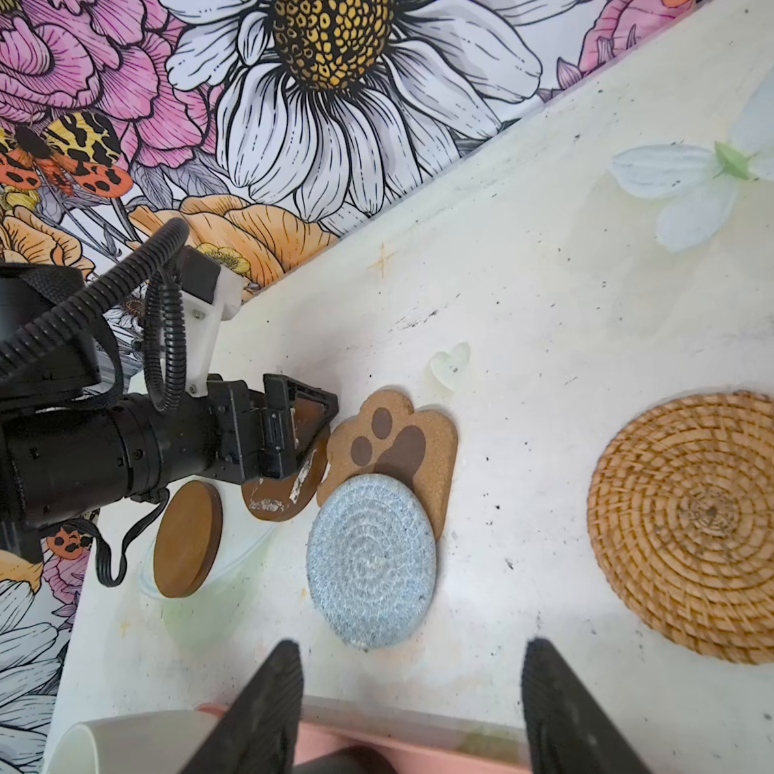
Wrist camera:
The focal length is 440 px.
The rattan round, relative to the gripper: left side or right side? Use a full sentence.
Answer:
To bring the tool in line with the rattan round, nudge it right.
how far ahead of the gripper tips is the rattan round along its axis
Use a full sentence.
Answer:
Along the tool axis, the rattan round sits beyond the tool tip by 8.5 centimeters.
